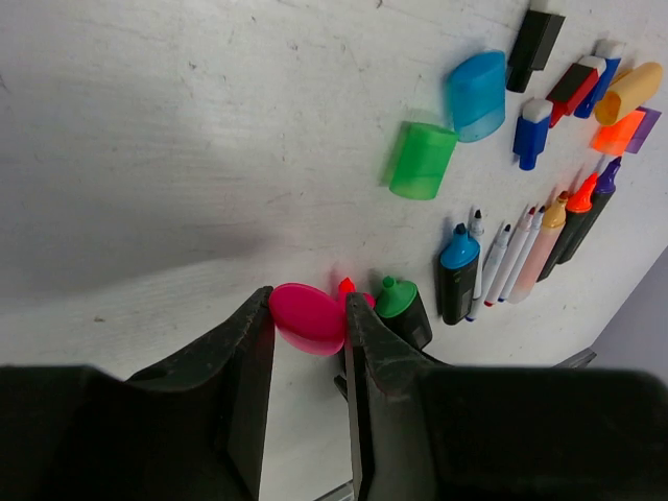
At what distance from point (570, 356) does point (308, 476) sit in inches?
21.11

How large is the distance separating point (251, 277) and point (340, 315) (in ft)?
0.162

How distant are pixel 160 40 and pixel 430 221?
0.527 feet

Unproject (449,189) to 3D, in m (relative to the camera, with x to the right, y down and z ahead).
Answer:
(0.066, -0.035, 0.219)

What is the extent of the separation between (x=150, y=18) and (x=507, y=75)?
6.26 inches

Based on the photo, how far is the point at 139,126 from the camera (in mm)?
117

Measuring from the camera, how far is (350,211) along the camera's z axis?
7.32 inches

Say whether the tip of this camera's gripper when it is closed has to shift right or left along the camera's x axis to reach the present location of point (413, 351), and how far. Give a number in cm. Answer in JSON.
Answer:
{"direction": "right", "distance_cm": 2.5}

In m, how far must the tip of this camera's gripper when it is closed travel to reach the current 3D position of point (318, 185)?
0.048

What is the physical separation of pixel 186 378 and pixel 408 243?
0.171 meters

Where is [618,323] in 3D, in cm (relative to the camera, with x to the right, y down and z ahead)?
(52.0, 12.2, 72.1)

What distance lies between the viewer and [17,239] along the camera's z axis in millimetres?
115

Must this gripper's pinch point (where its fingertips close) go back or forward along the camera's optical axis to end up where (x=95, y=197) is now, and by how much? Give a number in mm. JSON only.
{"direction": "back", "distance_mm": 29}

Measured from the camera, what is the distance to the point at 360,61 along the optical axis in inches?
5.72

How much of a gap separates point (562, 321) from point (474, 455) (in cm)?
56.7

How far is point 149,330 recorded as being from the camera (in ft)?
0.524

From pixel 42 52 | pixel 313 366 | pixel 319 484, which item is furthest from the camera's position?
pixel 319 484

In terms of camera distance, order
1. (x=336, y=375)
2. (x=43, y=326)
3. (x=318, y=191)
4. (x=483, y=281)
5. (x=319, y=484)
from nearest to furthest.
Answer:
(x=43, y=326), (x=318, y=191), (x=336, y=375), (x=483, y=281), (x=319, y=484)

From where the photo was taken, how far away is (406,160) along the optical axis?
0.176m

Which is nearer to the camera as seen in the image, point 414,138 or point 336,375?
point 414,138

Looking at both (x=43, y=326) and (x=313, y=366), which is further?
(x=313, y=366)

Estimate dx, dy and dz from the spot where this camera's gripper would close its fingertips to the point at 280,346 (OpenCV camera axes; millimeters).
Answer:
(-19, 31, 63)

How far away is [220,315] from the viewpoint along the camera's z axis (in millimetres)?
174

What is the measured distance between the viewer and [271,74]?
0.130m

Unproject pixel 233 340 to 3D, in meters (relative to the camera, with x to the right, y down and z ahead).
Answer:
(-0.022, 0.020, 0.096)

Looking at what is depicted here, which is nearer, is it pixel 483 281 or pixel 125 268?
pixel 125 268

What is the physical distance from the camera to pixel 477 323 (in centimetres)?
35.0
